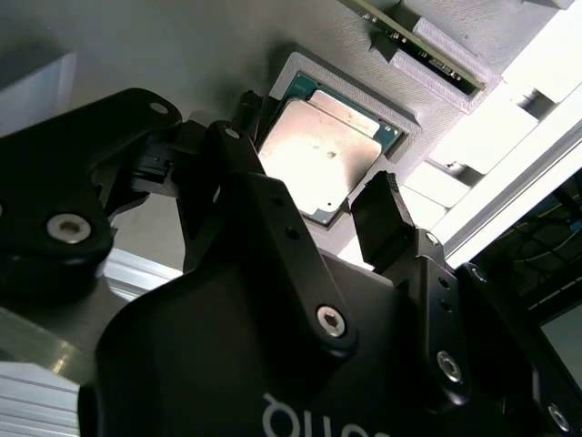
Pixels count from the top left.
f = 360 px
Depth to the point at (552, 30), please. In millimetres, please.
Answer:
~132 mm.
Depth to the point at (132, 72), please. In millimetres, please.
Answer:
~134 mm.
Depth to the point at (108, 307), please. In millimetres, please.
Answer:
~66 mm.
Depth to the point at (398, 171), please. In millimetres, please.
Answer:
~161 mm.
